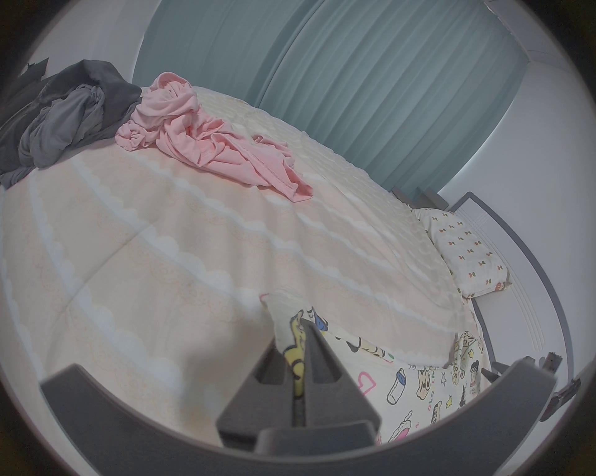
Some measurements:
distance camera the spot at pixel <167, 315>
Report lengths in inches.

I'd say 3.3in.

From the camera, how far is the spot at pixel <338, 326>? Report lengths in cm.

Estimated at 12.8cm.

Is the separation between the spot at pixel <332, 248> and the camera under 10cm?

no

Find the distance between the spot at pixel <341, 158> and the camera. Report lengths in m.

It's roughly 0.828m from the lens.

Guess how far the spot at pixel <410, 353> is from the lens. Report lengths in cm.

Looks like 15.4cm.

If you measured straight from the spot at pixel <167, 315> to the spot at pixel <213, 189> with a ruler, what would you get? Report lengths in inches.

I get 6.1in.

